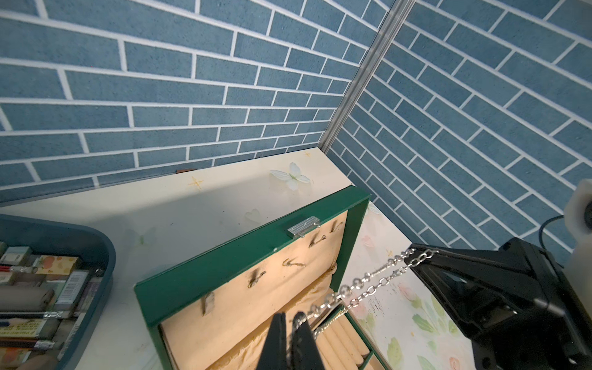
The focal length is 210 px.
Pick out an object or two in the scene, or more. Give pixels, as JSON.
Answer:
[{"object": "jewelry chain", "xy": [345, 290]}]

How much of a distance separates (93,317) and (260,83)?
410 millimetres

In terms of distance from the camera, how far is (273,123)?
0.52m

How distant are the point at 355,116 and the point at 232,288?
2.103 feet

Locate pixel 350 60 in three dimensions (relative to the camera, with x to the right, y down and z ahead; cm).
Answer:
(16.0, -33.9, 54.3)

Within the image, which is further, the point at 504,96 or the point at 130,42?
the point at 504,96

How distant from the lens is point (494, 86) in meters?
0.43

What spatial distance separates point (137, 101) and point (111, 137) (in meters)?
0.07

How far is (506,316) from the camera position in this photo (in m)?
0.15

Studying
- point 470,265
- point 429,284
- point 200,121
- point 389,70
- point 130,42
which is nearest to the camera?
point 470,265

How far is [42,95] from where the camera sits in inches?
9.30

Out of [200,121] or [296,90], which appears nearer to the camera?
[200,121]

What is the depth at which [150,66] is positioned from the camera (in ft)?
0.93

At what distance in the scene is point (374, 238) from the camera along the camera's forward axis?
1.766 feet

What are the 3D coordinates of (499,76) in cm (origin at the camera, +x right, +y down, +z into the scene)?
(43.1, -23.6, 42.5)

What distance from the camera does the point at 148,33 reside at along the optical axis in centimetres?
25.9

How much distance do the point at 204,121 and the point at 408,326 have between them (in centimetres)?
54.9

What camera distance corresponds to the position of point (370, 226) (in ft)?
1.85
